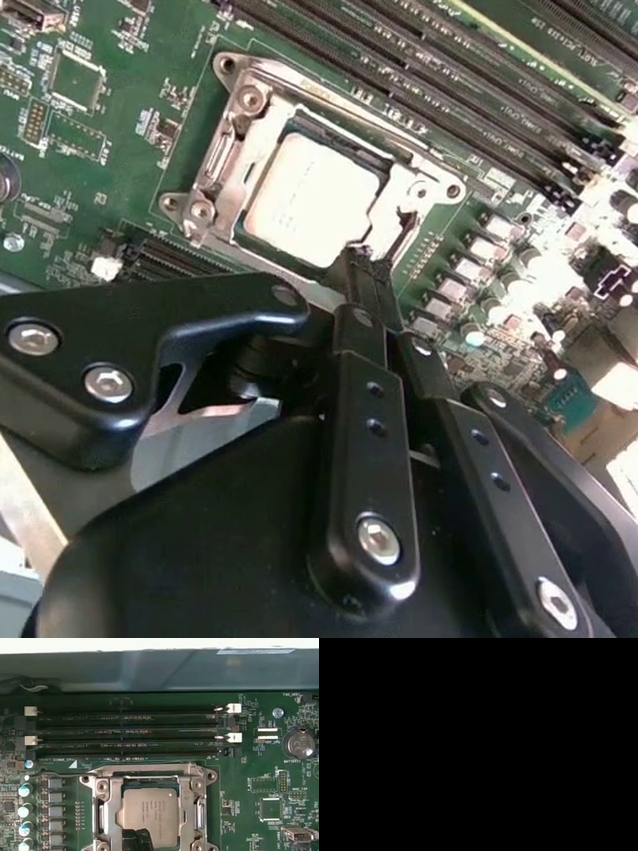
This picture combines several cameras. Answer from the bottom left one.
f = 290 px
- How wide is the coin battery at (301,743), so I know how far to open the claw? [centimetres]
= 2.3
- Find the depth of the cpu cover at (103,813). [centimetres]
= 21.1
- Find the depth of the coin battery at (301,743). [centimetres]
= 21.4
